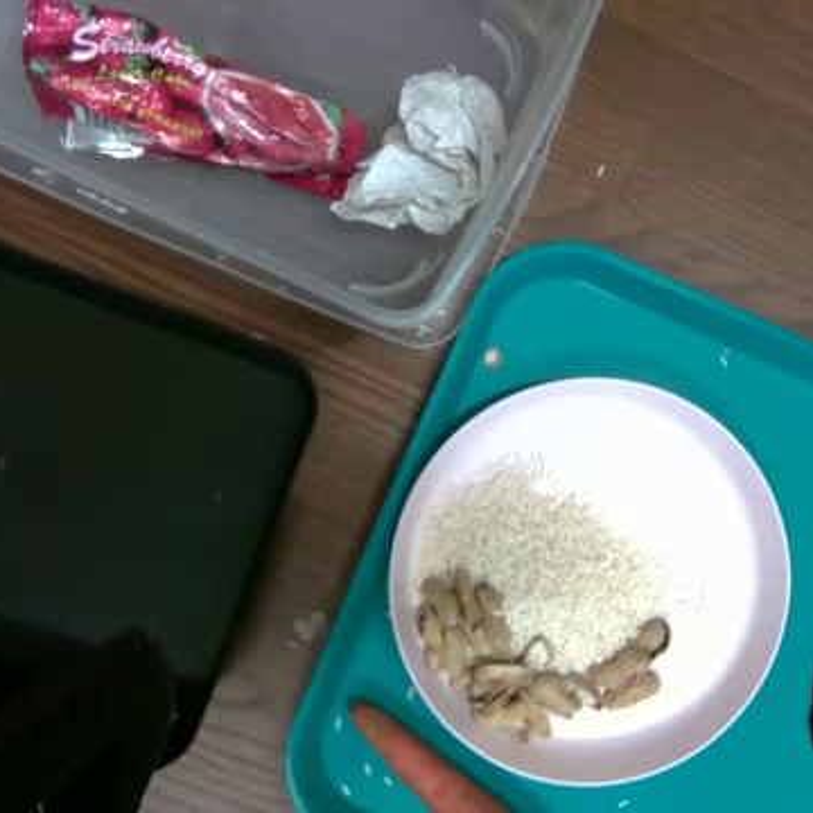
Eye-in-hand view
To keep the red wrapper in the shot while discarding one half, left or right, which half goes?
right

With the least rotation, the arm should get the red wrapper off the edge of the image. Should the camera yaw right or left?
right

